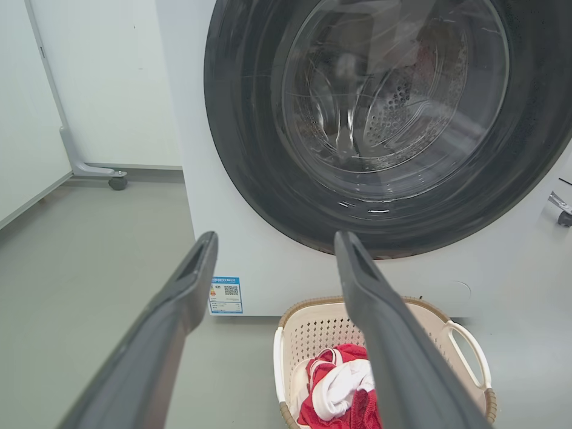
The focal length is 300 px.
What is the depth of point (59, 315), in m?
0.710
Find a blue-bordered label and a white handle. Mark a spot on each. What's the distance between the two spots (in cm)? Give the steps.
Blue-bordered label: at (226, 288), depth ≈ 62.2 cm
White handle: at (452, 326), depth ≈ 48.3 cm
Difference across the image ≈ 39.8 cm
Depth difference = 62.2 - 48.3 = 13.9 cm
Distance = √(difference across the image² + depth difference²) = √(39.8² + 13.9²) = 42.2 cm
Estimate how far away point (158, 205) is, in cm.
117.1
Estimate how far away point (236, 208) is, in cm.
51.3
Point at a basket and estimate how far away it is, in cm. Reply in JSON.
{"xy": [315, 329], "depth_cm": 55.0}
